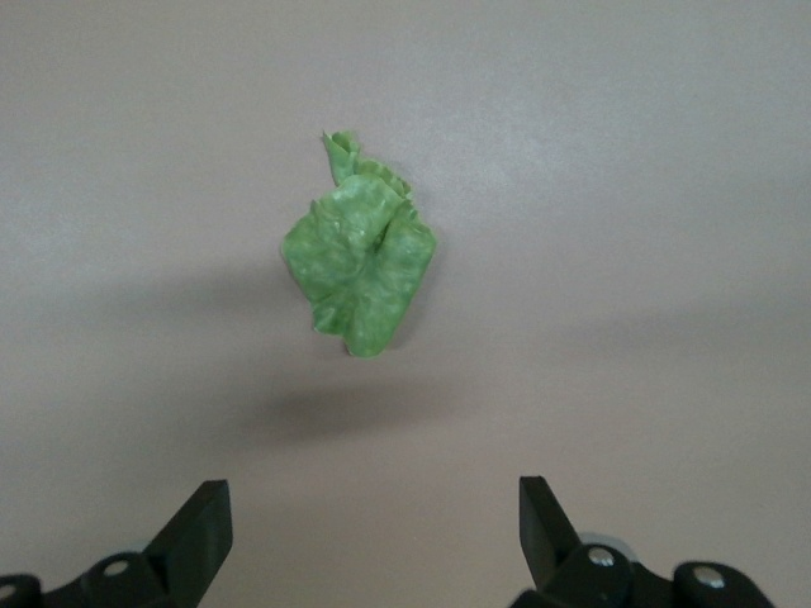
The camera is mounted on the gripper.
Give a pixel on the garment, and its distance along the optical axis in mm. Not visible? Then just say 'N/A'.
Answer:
N/A
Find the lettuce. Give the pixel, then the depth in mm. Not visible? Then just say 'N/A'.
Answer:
361,264, 303 mm
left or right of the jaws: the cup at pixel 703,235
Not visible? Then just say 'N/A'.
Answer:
N/A
